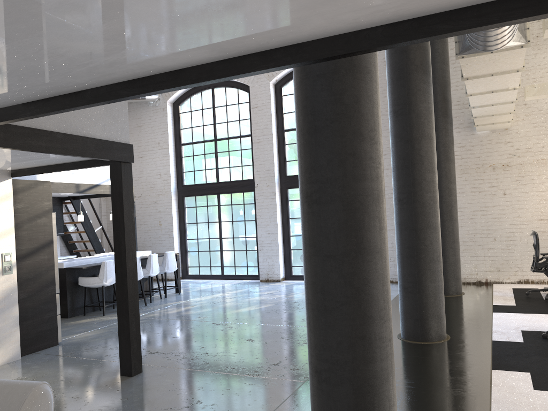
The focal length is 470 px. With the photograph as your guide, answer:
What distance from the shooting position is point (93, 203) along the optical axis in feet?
43.2

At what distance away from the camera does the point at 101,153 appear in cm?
459

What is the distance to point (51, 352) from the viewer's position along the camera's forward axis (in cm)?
596

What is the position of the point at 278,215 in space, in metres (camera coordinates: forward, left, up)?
(11.30, -0.11, -0.07)

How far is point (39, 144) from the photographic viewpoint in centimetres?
396

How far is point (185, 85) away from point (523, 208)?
337 inches

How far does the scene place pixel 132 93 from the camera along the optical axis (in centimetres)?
238

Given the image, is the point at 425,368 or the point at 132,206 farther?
the point at 132,206

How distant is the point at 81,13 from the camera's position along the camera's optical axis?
1.61 metres

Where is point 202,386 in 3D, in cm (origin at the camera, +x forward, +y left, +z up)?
(446, 68, -163)

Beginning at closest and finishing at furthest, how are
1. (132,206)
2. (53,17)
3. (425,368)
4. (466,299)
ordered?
(53,17) < (425,368) < (132,206) < (466,299)

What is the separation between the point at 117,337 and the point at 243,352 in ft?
6.94

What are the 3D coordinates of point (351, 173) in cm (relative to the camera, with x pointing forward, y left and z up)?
(271, -44, 23)

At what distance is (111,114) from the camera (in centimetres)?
476

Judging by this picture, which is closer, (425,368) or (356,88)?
(356,88)

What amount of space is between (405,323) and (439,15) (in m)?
4.49

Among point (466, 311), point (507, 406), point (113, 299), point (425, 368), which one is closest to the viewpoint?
point (507, 406)

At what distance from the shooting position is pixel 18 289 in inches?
230

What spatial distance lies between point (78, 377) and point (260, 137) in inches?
297

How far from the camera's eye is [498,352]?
196 inches

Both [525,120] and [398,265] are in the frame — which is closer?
[398,265]

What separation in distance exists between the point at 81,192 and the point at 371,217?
7.78 metres

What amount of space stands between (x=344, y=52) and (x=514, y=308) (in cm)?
641
